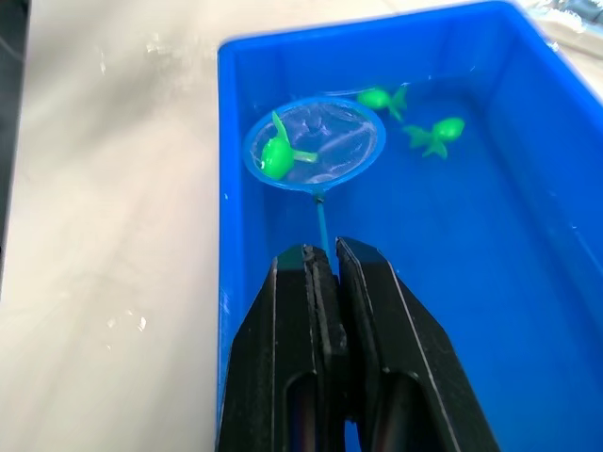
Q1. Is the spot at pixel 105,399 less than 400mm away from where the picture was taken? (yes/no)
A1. Yes.

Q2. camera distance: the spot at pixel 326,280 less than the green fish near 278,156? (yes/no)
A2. Yes.

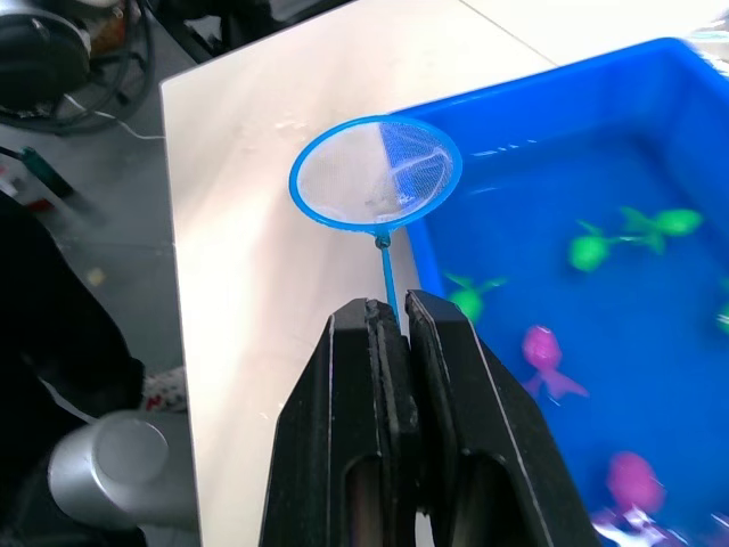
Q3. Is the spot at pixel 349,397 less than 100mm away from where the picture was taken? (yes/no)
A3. Yes.

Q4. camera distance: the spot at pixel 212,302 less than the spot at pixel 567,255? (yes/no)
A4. No.

